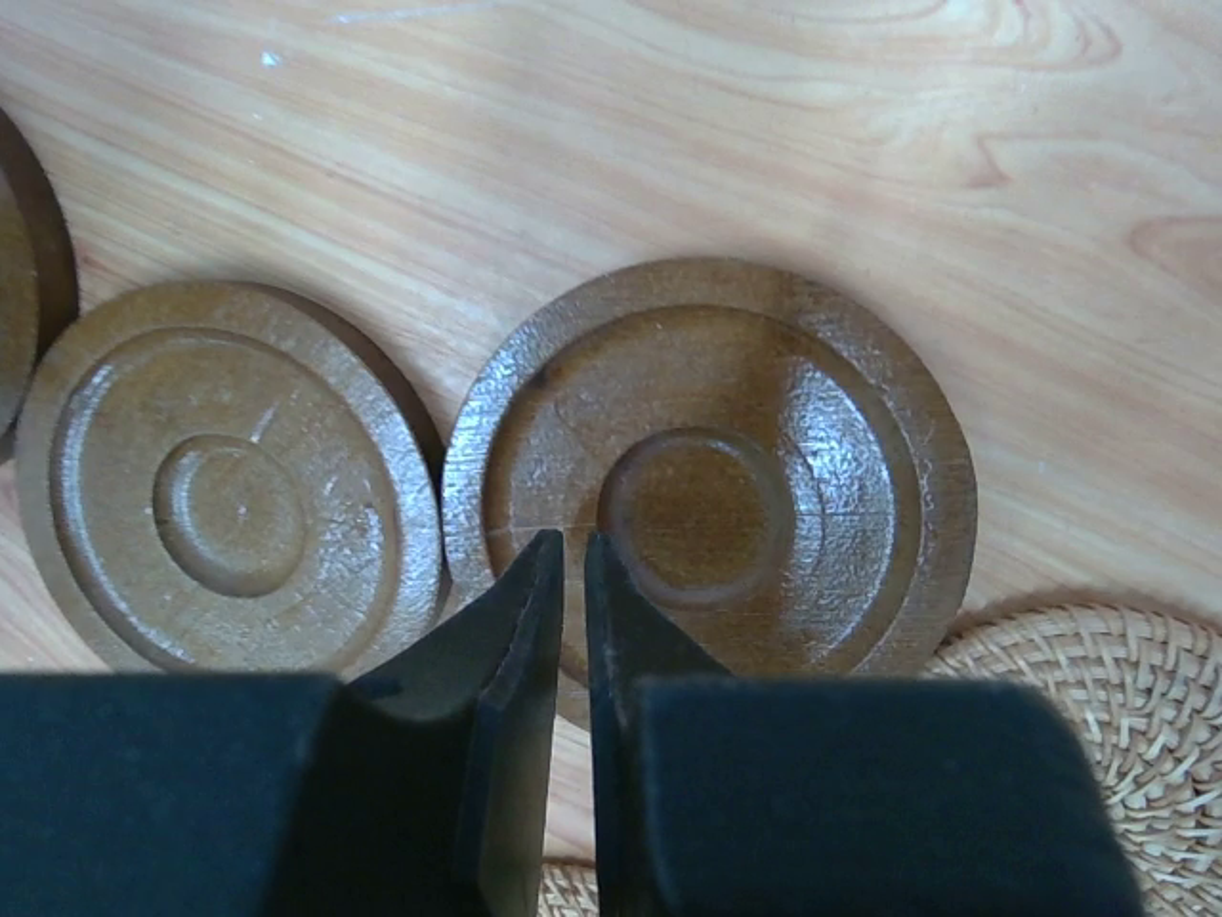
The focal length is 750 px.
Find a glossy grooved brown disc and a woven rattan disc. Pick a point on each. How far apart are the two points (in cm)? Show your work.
Glossy grooved brown disc: at (715, 411), depth ≈ 15.1 cm
Woven rattan disc: at (1135, 677), depth ≈ 15.6 cm
Difference across the image ≈ 10.6 cm
Depth difference = 15.6 − 15.1 = 0.5 cm
Total distance = √(difference across the image² + depth difference²) = √(10.6² + 0.5²) = 10.6 cm
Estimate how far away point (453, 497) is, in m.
0.164
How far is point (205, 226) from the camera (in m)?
0.168
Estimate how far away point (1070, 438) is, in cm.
14.7
